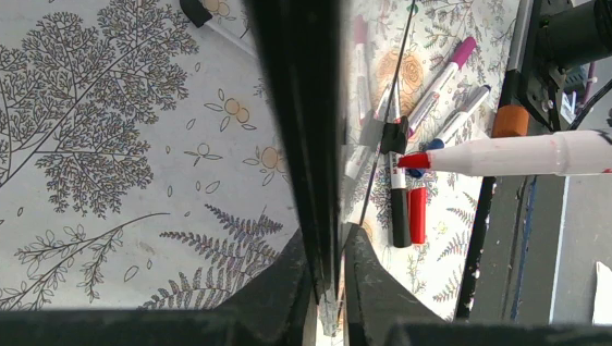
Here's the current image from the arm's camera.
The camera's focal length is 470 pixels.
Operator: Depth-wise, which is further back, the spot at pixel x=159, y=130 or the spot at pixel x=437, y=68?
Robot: The spot at pixel x=437, y=68 is more distant.
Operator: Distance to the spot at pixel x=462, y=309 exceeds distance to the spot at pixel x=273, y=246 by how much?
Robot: Estimated 0.094m.
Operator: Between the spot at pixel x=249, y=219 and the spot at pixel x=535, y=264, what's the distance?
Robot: They're about 0.308m apart.
